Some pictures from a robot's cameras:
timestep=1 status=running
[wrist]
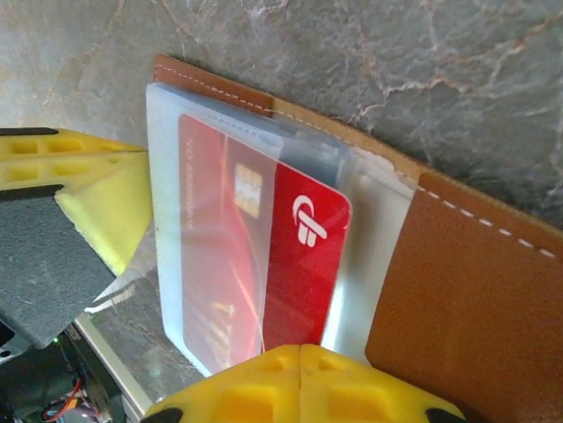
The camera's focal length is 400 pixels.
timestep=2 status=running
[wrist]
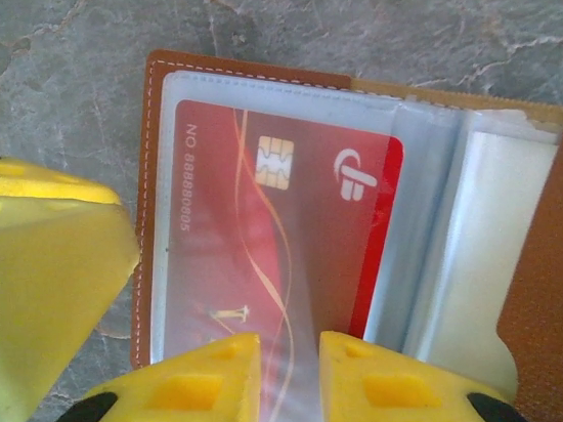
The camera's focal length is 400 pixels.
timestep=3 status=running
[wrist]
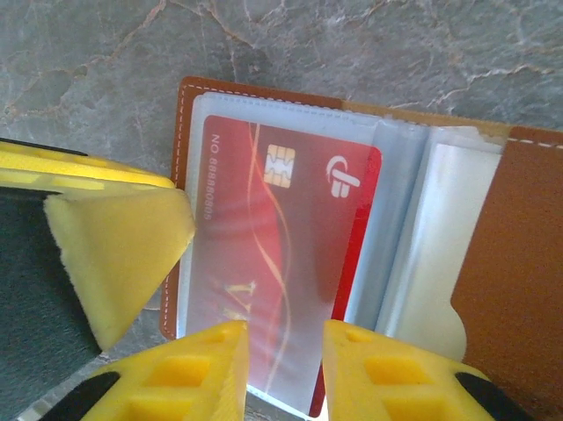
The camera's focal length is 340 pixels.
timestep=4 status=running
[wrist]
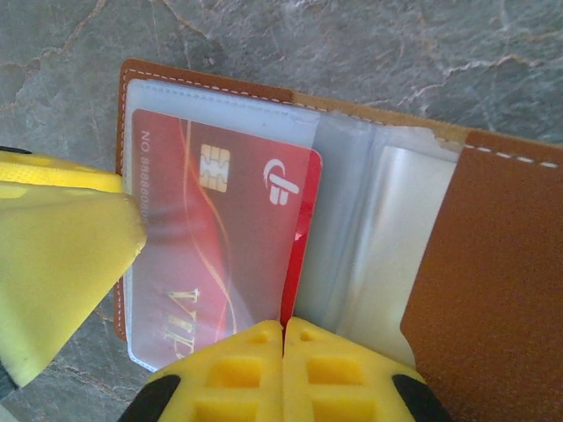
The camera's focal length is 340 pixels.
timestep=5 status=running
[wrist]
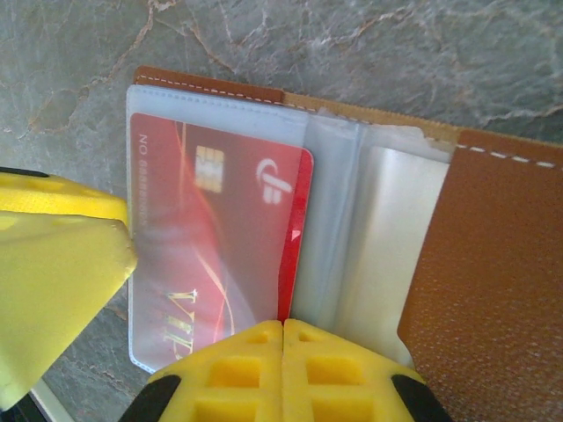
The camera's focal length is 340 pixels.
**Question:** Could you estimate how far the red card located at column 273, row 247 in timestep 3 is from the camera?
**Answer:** Roughly 10.0 cm

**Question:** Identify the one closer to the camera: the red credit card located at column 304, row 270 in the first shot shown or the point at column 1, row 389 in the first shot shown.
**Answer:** The red credit card located at column 304, row 270 in the first shot shown

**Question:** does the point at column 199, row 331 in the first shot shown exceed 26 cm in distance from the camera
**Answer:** No

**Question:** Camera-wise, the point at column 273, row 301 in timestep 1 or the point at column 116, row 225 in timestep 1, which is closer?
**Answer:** The point at column 273, row 301 in timestep 1

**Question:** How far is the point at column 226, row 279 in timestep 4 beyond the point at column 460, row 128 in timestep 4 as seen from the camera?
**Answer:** Roughly 2.5 cm

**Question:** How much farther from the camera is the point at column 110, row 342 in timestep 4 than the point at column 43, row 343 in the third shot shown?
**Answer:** 8.5 cm

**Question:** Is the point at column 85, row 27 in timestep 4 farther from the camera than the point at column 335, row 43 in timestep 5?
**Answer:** Yes

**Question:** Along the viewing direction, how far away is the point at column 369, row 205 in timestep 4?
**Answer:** Roughly 7.4 cm

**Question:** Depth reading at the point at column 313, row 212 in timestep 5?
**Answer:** Roughly 8.3 cm

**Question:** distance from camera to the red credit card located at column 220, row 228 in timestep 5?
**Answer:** Roughly 9.4 cm

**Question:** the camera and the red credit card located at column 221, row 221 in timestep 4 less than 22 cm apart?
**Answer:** Yes

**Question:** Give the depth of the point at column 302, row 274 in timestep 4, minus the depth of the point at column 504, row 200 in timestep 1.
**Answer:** 2.1 cm

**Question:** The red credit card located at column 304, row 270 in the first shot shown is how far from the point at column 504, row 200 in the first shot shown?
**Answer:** Roughly 4.2 cm

